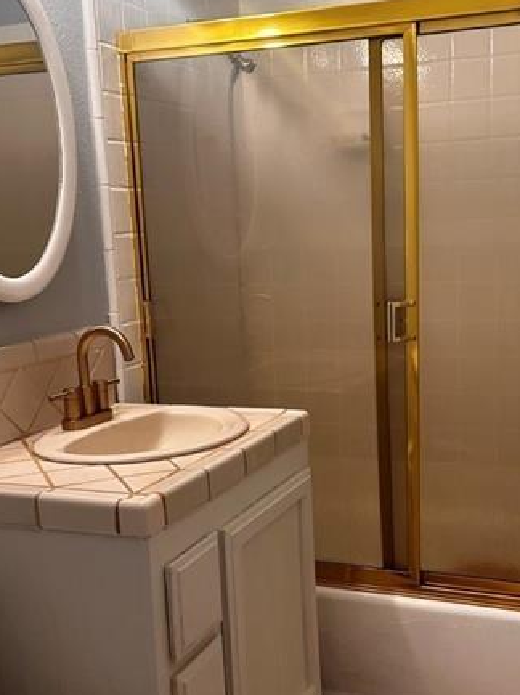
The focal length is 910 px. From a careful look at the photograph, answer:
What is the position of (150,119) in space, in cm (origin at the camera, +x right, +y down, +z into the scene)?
(-29, -60, 245)

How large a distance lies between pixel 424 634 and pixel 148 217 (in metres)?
1.31

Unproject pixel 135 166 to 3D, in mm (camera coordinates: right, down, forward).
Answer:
(-324, -474, 2438)

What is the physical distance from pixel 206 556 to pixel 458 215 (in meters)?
1.20

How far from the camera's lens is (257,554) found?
1.85 meters

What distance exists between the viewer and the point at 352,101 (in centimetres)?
237

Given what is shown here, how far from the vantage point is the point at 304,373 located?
251 cm

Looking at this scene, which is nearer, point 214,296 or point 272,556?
point 272,556

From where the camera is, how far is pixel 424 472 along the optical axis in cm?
239

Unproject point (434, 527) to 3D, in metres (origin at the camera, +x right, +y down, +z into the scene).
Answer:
(0.47, 0.48, 2.40)

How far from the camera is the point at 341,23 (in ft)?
7.35

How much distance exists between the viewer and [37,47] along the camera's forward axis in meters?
2.07

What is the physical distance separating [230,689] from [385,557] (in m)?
0.79

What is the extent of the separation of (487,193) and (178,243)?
83 centimetres

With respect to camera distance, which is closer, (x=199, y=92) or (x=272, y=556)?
(x=272, y=556)

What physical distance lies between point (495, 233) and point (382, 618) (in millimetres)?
1056

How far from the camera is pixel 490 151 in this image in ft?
7.99

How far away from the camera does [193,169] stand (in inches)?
98.8

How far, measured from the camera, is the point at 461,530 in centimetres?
241

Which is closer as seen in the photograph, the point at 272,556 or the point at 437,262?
the point at 272,556

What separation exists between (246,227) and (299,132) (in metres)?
0.29
